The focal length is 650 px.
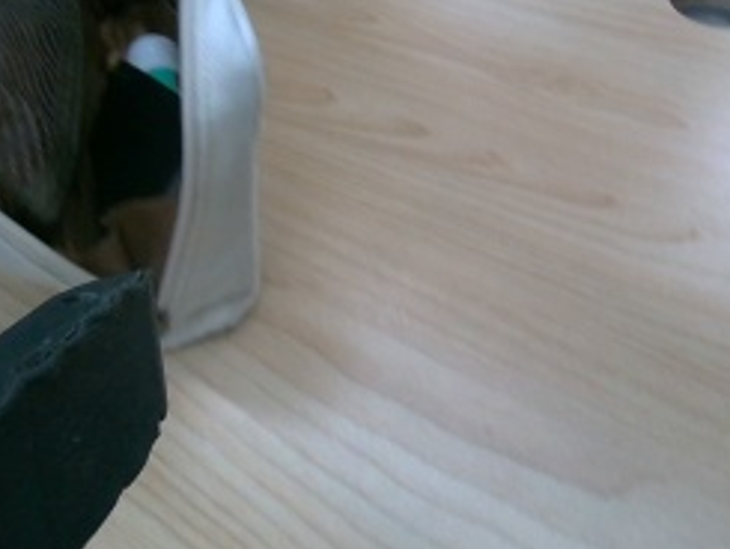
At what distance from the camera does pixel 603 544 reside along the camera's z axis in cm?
17.4

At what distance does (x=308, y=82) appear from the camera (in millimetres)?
308

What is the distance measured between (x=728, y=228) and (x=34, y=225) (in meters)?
0.233

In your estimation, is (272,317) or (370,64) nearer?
(272,317)

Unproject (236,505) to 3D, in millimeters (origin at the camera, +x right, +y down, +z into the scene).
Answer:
(-36, 67, 194)

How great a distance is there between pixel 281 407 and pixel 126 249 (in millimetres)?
68

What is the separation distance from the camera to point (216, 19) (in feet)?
0.578

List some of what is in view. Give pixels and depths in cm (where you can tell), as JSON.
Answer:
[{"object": "pouch", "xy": [219, 117], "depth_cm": 17.9}, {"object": "green band", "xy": [165, 79]}]

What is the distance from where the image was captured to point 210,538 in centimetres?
19.0

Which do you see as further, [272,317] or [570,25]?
[570,25]

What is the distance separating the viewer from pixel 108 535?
19.4cm

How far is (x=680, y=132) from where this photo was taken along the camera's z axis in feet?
0.864

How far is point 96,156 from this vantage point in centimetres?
22.6

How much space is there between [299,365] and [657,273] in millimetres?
130

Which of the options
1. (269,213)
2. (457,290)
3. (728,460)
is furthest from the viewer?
(269,213)

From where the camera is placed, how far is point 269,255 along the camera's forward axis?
0.248 metres

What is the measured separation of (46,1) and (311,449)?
0.567ft

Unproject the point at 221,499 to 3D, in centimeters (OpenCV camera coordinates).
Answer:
(-4.1, 6.5, 19.6)
